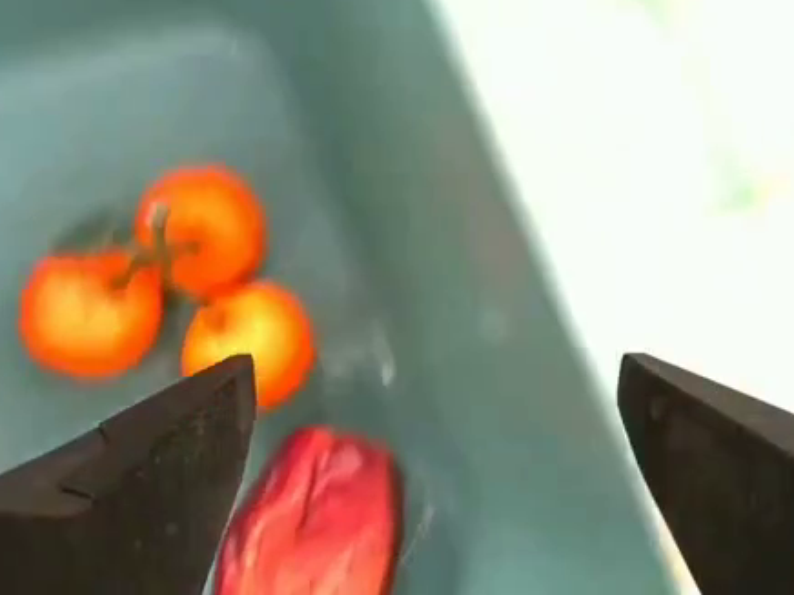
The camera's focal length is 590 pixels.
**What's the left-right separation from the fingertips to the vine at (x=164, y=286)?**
Left 9.3 centimeters

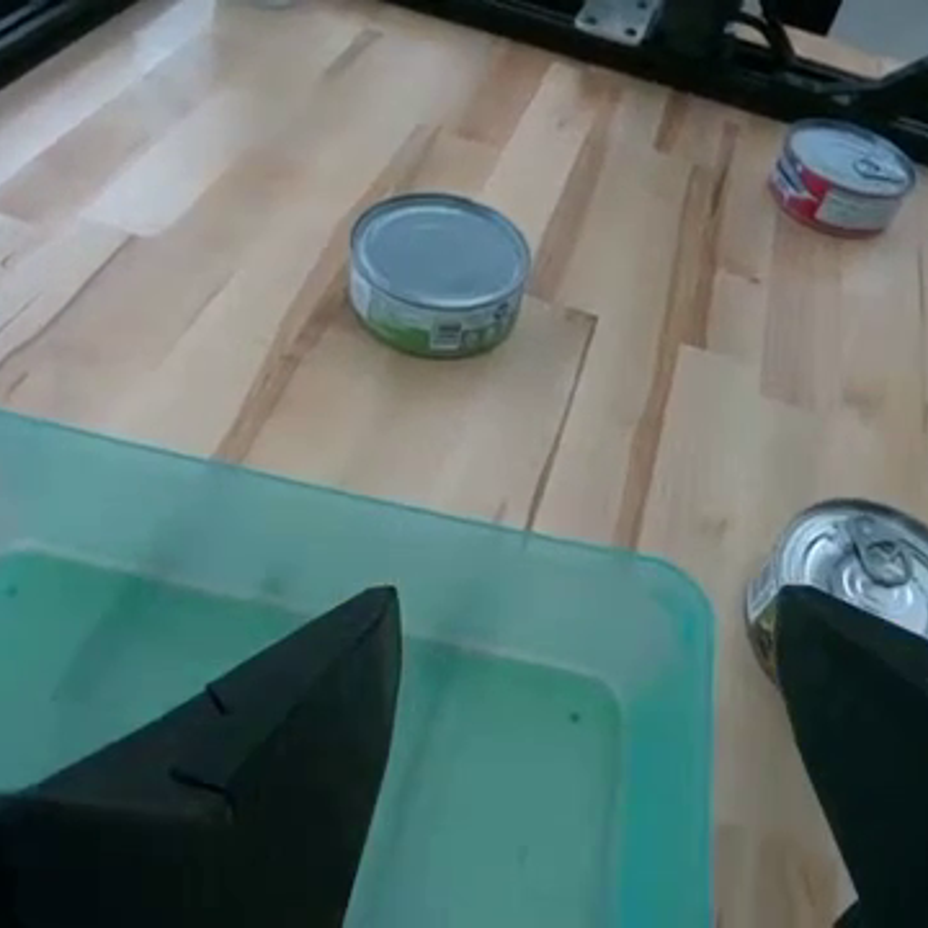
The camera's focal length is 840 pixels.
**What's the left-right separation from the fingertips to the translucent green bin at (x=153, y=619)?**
Left 13.8 centimeters

